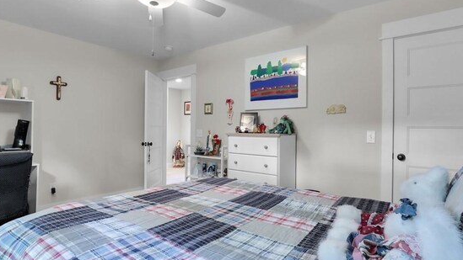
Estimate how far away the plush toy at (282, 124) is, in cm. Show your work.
Opposite edges: (268, 130), (295, 130)
Real size: about 31.1 cm
Size in pixels = 295 - 268 = 27 px
Focal length: about 250 px
Depth = focal length * real size / size in pixels = 250 * 31.1 / 27 = 288.0 cm
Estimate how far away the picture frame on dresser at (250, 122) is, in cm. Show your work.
Opposite edges: (249, 111), (249, 132)
Real size: about 27.2 cm
Size in pixels = 132 - 111 = 21 px
Depth = focal length * real size / size in pixels = 250 * 27.2 / 21 = 323.8 cm
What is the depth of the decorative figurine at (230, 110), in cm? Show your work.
Opposite edges: (229, 98), (229, 125)
Real size: about 37.9 cm
Size in pixels = 125 - 98 = 27 px
Depth = focal length * real size / size in pixels = 250 * 37.9 / 27 = 350.9 cm
